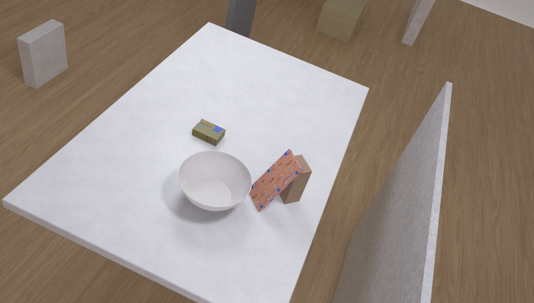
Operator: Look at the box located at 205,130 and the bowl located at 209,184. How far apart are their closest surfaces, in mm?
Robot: 96 mm
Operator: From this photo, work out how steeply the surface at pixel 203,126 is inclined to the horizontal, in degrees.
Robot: 0 deg
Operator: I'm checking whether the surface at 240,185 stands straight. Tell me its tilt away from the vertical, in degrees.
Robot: 36 deg
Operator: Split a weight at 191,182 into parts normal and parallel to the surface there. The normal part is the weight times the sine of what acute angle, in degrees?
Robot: 42 deg
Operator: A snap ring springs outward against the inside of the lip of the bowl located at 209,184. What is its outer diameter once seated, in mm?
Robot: 179 mm
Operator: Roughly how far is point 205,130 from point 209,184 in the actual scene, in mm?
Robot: 183 mm
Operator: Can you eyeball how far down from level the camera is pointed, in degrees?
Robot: 43 deg
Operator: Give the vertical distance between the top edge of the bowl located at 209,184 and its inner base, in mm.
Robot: 65 mm
